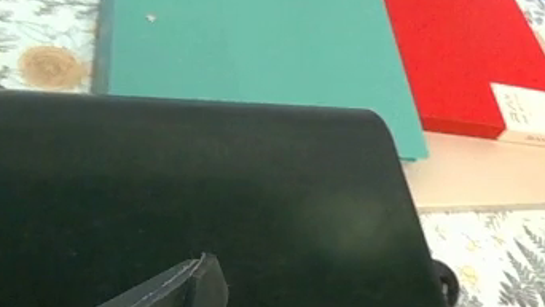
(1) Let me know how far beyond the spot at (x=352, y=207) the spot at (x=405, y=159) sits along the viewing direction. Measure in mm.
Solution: 240 mm
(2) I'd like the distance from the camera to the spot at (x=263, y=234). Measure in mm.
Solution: 275 mm
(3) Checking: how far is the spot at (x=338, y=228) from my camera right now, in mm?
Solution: 286 mm
